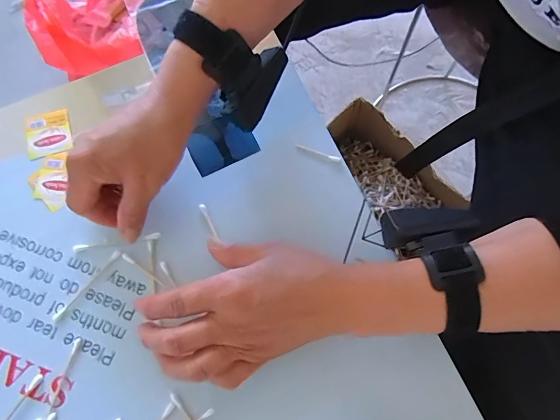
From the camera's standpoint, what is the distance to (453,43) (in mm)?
430

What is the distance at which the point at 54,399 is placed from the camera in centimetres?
30.9

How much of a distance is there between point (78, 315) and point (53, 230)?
0.079 meters

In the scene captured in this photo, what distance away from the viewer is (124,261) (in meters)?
0.336

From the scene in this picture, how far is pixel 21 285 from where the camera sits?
337 mm

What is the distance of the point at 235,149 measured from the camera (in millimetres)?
375

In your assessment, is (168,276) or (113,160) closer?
(113,160)

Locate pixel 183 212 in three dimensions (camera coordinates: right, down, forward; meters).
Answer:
(-0.084, 0.002, 0.346)

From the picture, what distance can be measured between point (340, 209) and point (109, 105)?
0.240m

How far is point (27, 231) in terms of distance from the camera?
0.349 meters

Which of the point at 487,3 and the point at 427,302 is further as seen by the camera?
the point at 487,3

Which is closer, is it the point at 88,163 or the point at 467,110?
the point at 88,163

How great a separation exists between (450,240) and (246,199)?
172 mm

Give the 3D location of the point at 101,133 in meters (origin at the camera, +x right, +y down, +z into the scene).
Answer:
(-0.127, -0.055, 0.285)

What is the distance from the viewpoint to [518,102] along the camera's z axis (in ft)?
1.081

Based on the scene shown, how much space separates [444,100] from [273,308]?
0.775 metres

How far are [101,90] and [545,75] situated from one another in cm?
39.5

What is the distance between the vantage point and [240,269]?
27.9 cm

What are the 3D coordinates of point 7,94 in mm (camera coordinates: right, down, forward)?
(-780, -331, 1152)

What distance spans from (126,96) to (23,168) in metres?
0.114

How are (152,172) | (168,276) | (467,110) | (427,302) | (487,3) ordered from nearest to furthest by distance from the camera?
1. (427,302)
2. (152,172)
3. (168,276)
4. (487,3)
5. (467,110)

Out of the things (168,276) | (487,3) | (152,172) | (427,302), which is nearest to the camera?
(427,302)

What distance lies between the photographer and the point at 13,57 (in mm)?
1085
